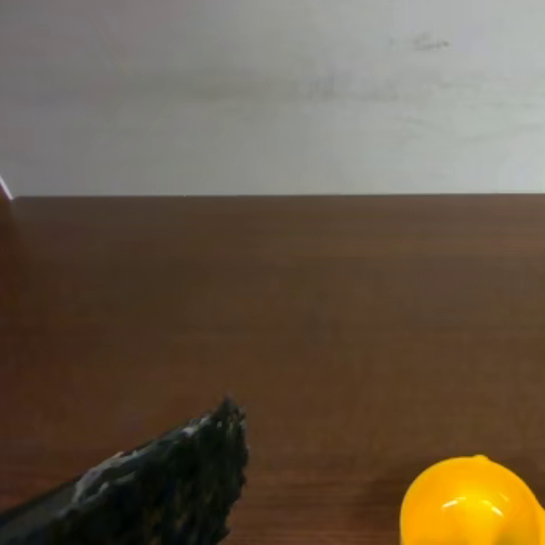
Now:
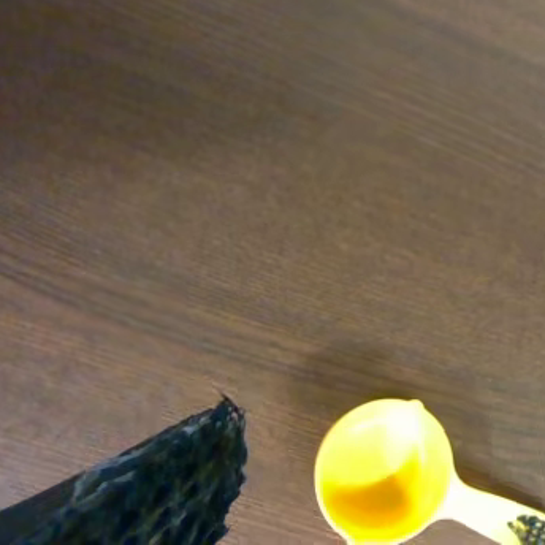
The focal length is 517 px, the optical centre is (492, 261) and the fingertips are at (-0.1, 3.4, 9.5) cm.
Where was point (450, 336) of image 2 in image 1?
[496, 431]
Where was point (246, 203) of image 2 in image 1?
[288, 396]
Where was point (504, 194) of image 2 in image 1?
[501, 329]
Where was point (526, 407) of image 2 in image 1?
out of view
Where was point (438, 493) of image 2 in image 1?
[532, 534]
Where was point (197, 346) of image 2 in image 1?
[264, 505]
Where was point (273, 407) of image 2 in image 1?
[346, 536]
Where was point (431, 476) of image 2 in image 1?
[519, 522]
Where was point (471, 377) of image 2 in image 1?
[529, 456]
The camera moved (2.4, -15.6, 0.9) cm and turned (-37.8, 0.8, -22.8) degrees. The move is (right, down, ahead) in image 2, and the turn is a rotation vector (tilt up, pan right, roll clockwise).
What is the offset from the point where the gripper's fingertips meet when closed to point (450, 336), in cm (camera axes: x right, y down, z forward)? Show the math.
Same point in image 1: (496, 431)
Lens distortion: small
Corrected for the turn = (496, 431) rotated by (37.8, -0.8, 22.8) degrees = (492, 73)
Disparity in y = 73 - 336 = -263 px
Pixels from centre = 73 - 261 = -188 px
Depth = (focal length * move down - pixels from centre * move ahead) / disparity = (517 * (-15.6) - (-188) * 0.9) / (-263) = (-8065.2 - (-169.2)) / (-263) = -7896 / (-263) = 30.0 cm
Right of the camera = (x - centre x) * depth / focal length = (450 - 492) * 30.0 / 517 = -2.4 cm
Down from the camera = (y - centre y) * depth / focal length = (336 - 261) * 30.0 / 517 = 4.4 cm
Offset = (right, down, depth) - fingertips = (-2.4, 4.4, 30.0) - (-0.1, 3.4, 9.5) = (-2.3, 1.0, 20.5) cm
Between the fingers? no
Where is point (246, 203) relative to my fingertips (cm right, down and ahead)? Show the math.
Same point in image 1: (288, 396)
Lens distortion: small
Corrected for the turn = (288, 396) rotated by (37.8, -0.8, 22.8) degrees = (291, -58)
Disparity in y = -58 - 203 = -261 px
Pixels from centre = -58 - 261 = -319 px
Depth = (focal length * move down - pixels from centre * move ahead) / disparity = (517 * (-15.6) - (-319) * 0.9) / (-261) = (-8065.2 - (-287.1)) / (-261) = -7778.1 / (-261) = 29.8 cm
Right of the camera = (x - centre x) * depth / focal length = (246 - 492) * 29.8 / 517 = -14.2 cm
Down from the camera = (y - centre y) * depth / focal length = (203 - 261) * 29.8 / 517 = -3.3 cm
Offset = (right, down, depth) - fingertips = (-14.2, -3.3, 29.8) - (-0.1, 3.4, 9.5) = (-14.1, -6.7, 20.3) cm
Between the fingers? no
